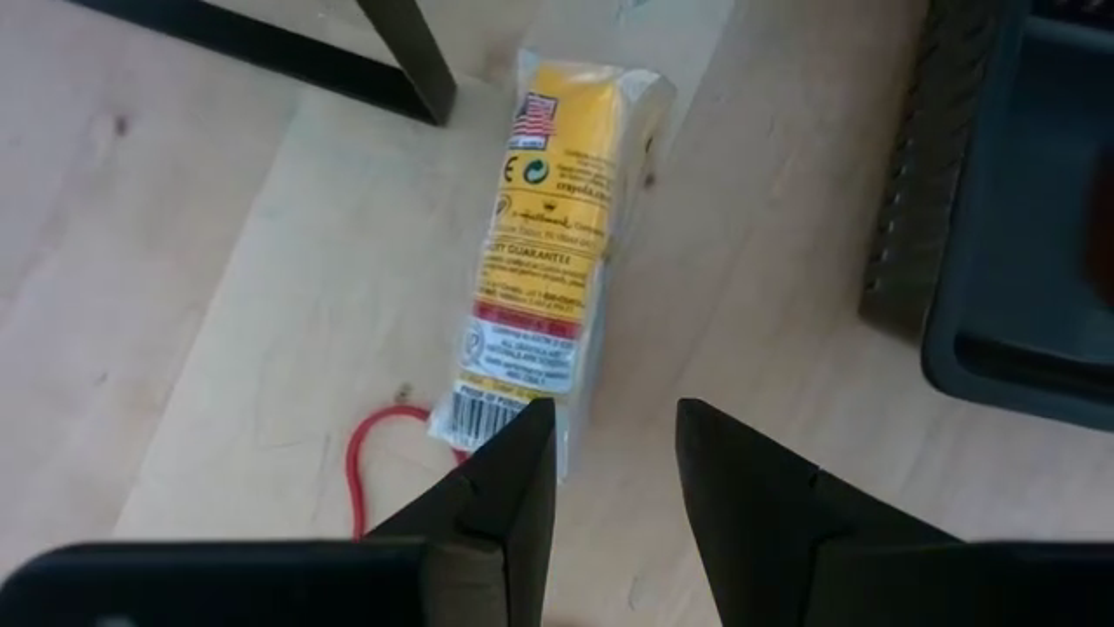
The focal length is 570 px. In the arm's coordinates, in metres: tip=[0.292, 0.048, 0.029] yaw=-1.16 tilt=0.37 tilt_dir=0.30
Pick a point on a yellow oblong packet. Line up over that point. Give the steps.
Yellow oblong packet: at (549, 244)
Where the gripper would land: (595, 395)
Offset right in the image: about -0.012 m
Offset up in the image: about 0.036 m
Image right, in the arm's axes = (cos(yaw), sin(yaw)) = (cos(-1.16), sin(-1.16)) = (0.399, -0.917)
Image up, in the arm's axes = (-sin(yaw), cos(yaw)) = (0.917, 0.399)
Move = offset right * image right + offset up * image up = -0.012 * (0.399, -0.917) + 0.036 * (0.917, 0.399) = (0.028, 0.025) m
New position = tip + move = (0.292, 0.048) + (0.028, 0.025) = (0.320, 0.073) m
Length of the move = sqrt(0.028^2 + 0.025^2) = 0.038 m
Lined up before moving (within 0.02 m)? 0.038 >= 0.02, so no
